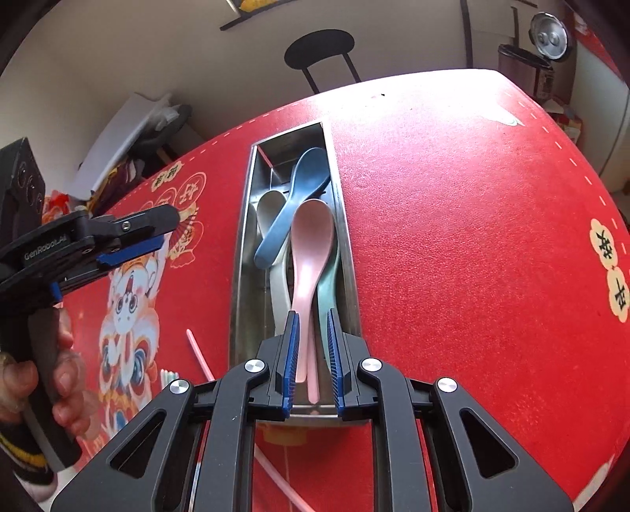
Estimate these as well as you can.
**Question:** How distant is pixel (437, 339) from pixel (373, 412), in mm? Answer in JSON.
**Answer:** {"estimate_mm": 114}

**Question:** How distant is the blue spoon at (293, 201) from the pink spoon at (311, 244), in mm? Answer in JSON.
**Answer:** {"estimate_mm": 46}

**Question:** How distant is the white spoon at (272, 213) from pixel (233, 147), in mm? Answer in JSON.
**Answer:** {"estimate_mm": 216}

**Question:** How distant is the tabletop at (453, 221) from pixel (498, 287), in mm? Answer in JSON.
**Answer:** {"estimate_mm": 69}

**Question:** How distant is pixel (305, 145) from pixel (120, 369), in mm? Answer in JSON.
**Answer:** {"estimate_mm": 406}

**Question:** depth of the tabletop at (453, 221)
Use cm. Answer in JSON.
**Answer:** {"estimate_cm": 18.3}

